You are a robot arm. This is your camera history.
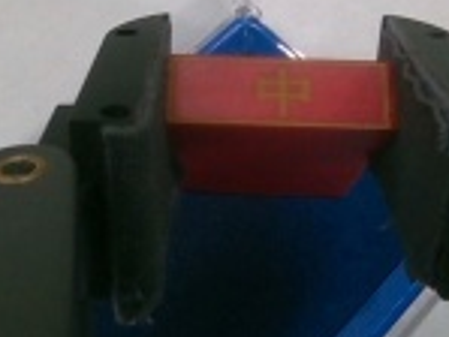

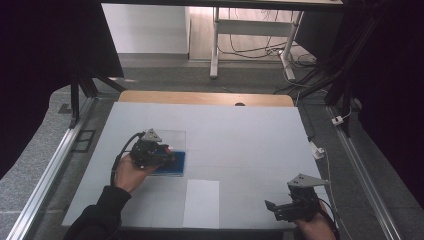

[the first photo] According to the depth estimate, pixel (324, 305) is 15.3 centimeters from the camera.
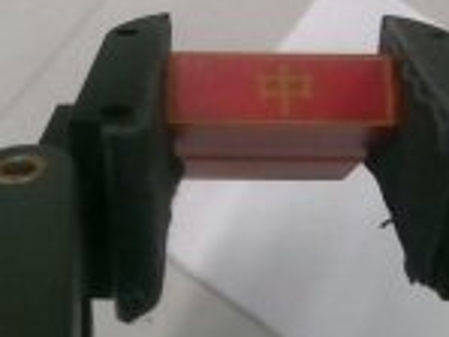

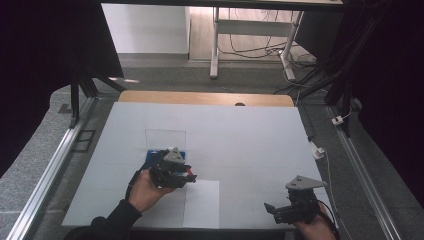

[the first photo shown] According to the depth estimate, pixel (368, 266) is 15.7 centimeters from the camera.
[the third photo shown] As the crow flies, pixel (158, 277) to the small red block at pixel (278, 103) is 3.2 centimeters.
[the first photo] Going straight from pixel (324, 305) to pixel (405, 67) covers 7.2 centimeters.
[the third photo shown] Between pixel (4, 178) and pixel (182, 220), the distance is 10.0 centimeters.
